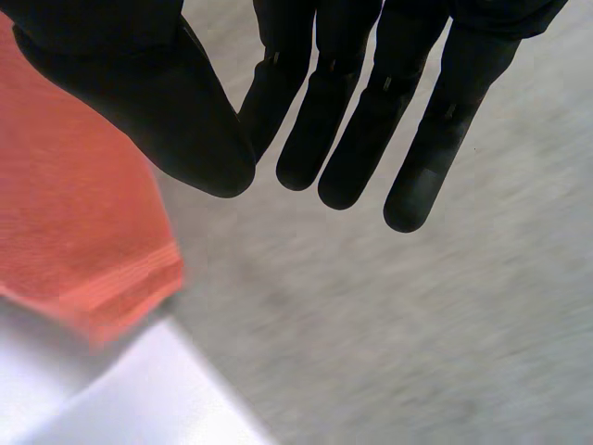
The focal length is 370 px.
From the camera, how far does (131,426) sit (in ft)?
1.265

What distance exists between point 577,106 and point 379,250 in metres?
0.350

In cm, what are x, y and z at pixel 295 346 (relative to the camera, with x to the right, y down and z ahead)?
(0.3, 20.0, 57.5)

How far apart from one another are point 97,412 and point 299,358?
0.969ft

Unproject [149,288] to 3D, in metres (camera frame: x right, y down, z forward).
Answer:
(-0.223, 0.108, 0.566)

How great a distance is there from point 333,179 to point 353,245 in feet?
1.447

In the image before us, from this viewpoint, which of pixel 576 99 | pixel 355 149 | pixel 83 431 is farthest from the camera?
pixel 576 99

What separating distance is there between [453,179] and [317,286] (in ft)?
0.859

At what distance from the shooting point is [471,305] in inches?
21.39

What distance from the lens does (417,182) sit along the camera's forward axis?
0.392 feet

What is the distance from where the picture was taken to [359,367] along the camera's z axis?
1.849 ft

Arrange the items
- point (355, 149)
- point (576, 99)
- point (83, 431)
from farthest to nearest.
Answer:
point (576, 99)
point (83, 431)
point (355, 149)

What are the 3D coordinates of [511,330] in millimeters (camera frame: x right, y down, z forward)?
(325, 165, 537)

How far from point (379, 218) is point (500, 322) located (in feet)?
0.775

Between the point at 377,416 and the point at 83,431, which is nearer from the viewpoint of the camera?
the point at 83,431

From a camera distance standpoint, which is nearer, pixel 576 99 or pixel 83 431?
pixel 83 431

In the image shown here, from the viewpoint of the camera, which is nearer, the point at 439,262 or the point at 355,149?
the point at 355,149

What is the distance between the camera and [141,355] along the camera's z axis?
48.0 cm

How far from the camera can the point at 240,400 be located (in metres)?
0.586

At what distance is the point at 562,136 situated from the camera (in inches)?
20.57

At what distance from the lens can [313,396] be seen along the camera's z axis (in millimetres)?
573

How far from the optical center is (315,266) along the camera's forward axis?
57.0 cm

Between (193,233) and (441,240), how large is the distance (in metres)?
0.387
